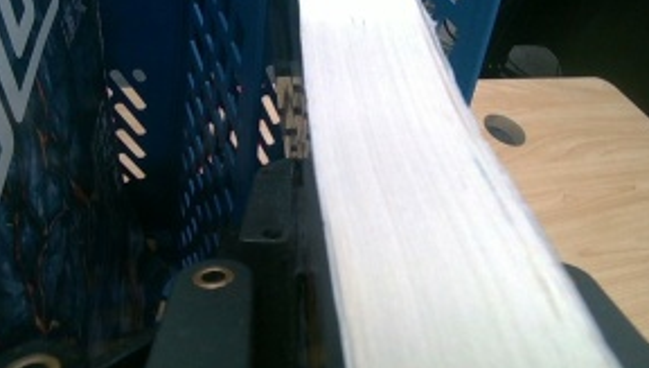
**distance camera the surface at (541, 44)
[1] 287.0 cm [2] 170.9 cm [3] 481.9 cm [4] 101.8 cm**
[2]

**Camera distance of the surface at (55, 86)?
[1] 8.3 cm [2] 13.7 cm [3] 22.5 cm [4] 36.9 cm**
[2]

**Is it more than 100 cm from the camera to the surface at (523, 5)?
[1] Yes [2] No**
[1]

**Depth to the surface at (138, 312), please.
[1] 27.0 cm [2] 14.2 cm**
[1]

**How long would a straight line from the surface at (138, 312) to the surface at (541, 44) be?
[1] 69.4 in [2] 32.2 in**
[1]

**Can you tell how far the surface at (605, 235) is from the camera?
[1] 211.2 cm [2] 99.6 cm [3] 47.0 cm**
[3]

